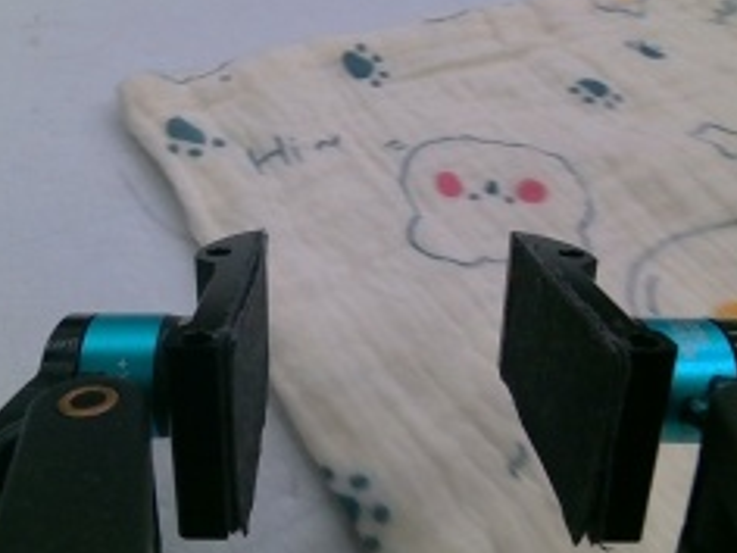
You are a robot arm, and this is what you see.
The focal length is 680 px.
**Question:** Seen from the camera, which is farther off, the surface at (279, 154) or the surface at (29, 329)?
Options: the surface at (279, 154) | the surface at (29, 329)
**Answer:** the surface at (279, 154)

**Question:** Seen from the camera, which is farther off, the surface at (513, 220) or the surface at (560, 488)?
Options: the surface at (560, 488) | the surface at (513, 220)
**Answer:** the surface at (513, 220)

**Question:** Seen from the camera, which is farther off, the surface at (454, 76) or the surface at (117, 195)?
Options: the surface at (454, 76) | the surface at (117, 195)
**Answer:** the surface at (454, 76)

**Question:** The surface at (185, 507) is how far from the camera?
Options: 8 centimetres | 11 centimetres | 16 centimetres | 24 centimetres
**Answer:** 8 centimetres

